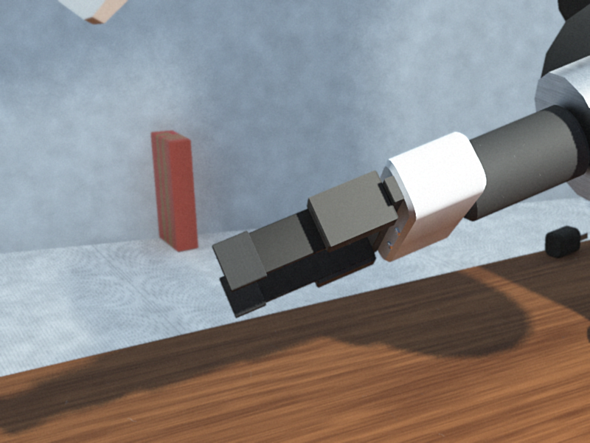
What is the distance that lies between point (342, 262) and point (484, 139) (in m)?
0.12

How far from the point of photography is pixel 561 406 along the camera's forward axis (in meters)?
0.72

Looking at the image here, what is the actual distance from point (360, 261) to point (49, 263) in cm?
240.6

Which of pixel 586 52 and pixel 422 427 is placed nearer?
pixel 586 52

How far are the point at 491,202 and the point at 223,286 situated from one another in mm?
169

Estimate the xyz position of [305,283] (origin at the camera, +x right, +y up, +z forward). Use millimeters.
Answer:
(7, -38, 607)

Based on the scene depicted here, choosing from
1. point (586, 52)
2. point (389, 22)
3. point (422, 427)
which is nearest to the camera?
point (586, 52)

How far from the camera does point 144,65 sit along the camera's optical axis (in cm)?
291.6

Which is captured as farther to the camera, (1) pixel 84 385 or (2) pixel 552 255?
(2) pixel 552 255

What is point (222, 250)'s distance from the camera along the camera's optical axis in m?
0.52

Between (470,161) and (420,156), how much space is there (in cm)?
2.6

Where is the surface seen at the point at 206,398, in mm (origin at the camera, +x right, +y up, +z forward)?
(-68, -135, 752)

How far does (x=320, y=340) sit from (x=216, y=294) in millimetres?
1784

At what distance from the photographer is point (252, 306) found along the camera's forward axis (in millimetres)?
601

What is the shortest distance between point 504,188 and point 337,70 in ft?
8.24

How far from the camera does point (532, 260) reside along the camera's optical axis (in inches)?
39.81

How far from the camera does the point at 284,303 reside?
2.54 m

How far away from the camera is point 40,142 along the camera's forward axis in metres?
2.92

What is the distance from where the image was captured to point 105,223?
303.3 centimetres

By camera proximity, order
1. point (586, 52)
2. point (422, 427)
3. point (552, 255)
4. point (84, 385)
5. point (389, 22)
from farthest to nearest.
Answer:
1. point (389, 22)
2. point (552, 255)
3. point (84, 385)
4. point (422, 427)
5. point (586, 52)

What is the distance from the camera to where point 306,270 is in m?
0.61

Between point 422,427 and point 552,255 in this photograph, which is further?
point 552,255

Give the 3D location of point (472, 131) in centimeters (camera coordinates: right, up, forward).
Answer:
(57.2, 29.2, 318.1)
